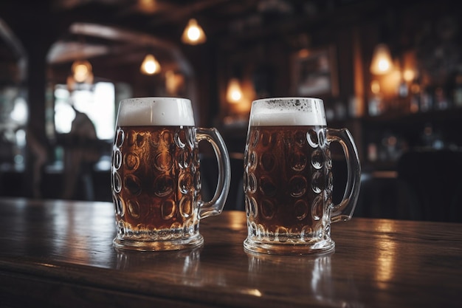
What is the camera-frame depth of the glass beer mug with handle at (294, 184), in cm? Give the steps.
Edges: (301, 97), (301, 253)
Real size across the view ≈ 22.2 cm
Apparent size = 253 - 97 = 156 px
Focal length ≈ 490 px
Distance = focal length × real size / apparent size = 490 × 22.2 / 156 = 69.7 cm
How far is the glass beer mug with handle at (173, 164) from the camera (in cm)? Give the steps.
Edges: (170, 97), (170, 250)
Real size across the view ≈ 22.6 cm
Apparent size = 250 - 97 = 153 px
Distance = focal length × real size / apparent size = 490 × 22.6 / 153 = 72.4 cm
